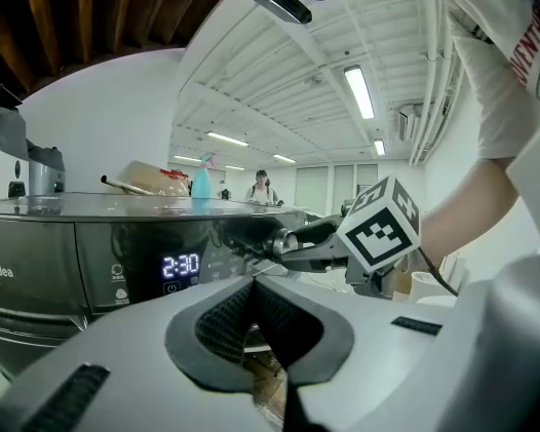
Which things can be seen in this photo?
Dark appliance, spray bottle, marker cube, gripper, ceiling lights, people
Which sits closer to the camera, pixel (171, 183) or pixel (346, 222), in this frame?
Pixel (346, 222)
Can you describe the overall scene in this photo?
A wide-angle view shows a bright indoor room with a white ceiling and long light fixtures. A dark appliance with a lit panel stands on the left, with several items on top of it, and dark gripper fingers reach in from the bottom. A person's arm and a cube with black-and-white markers are on the right, and another person is in the background.
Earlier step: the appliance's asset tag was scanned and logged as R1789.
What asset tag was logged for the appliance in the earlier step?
R1789
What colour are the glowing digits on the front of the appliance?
The glowing digits are white.
